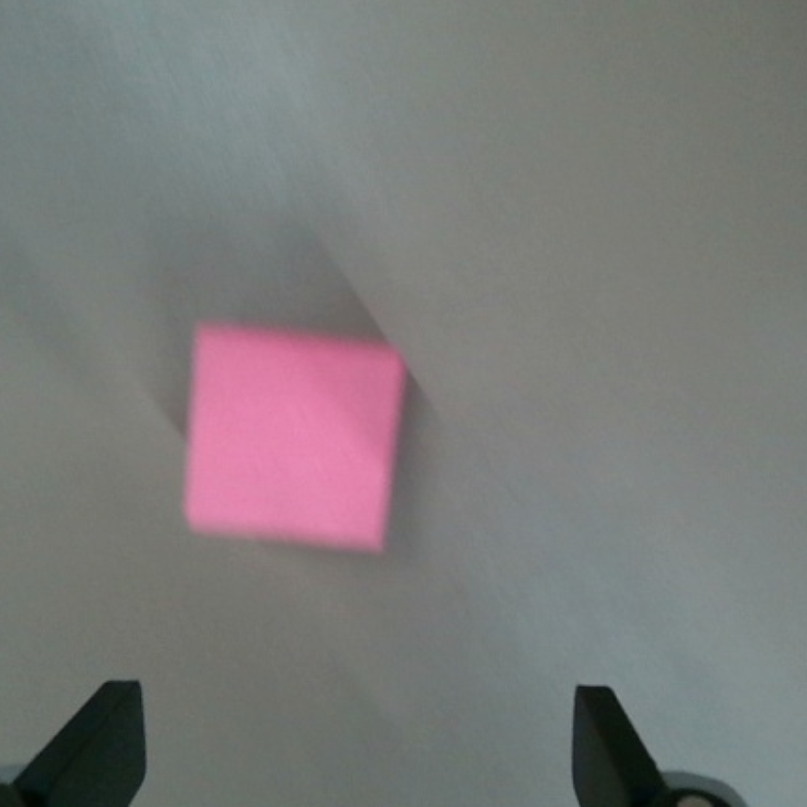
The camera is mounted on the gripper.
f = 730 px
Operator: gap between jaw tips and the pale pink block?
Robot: 9.2 cm
